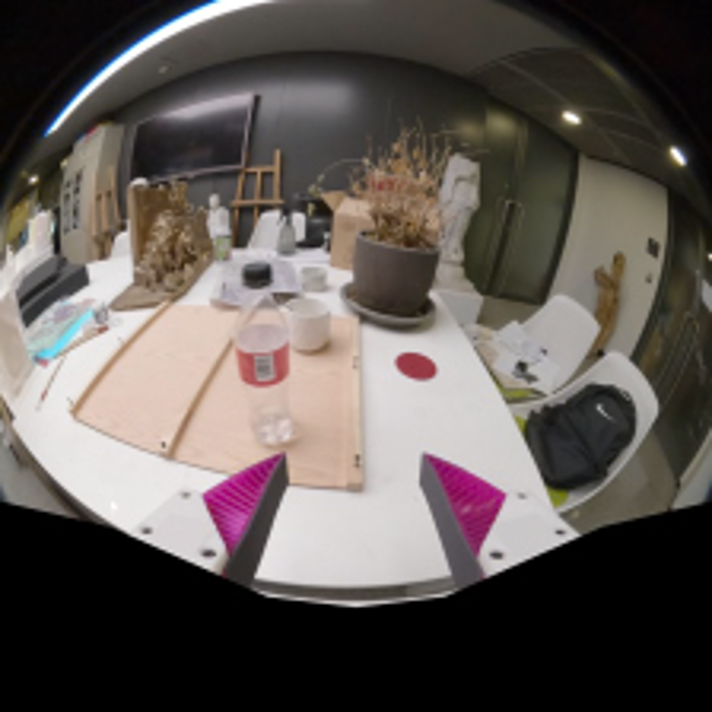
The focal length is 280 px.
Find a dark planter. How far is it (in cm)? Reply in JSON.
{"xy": [386, 278], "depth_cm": 62.6}
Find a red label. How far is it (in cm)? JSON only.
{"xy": [255, 370], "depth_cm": 28.5}
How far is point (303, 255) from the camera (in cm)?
112.7
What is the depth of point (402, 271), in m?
0.610
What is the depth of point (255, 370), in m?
0.285
